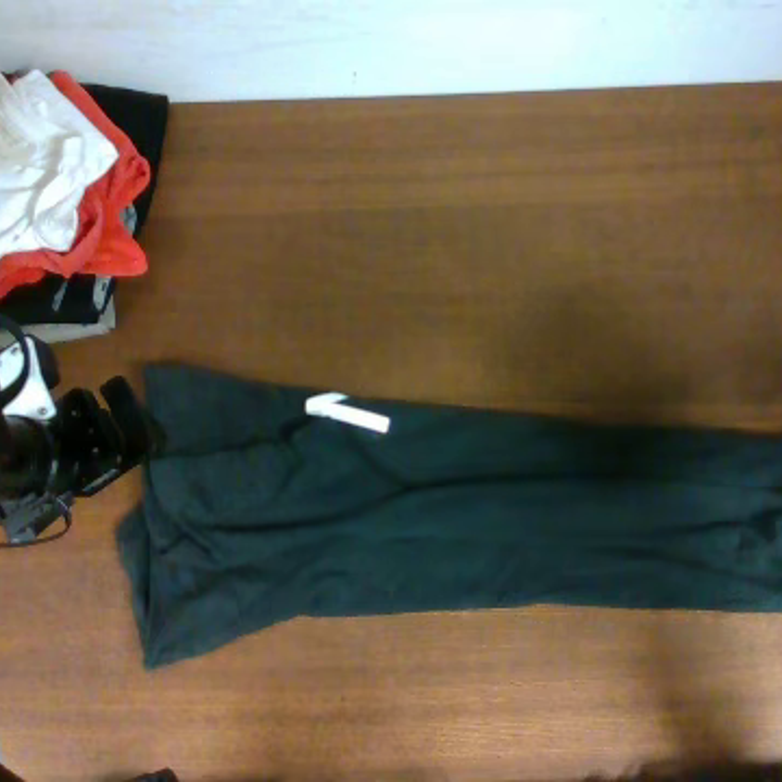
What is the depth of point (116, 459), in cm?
69.8
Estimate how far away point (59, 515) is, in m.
0.779
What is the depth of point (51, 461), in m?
0.667
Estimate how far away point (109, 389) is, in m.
0.734
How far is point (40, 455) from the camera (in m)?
0.656
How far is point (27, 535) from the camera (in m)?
0.736
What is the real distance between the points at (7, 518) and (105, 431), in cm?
9.6
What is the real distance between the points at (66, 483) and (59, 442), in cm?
3.0
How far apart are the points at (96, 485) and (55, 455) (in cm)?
4.4
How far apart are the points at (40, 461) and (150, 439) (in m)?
0.083
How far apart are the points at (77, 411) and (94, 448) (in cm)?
3.0
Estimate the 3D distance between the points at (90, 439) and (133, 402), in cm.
4.1
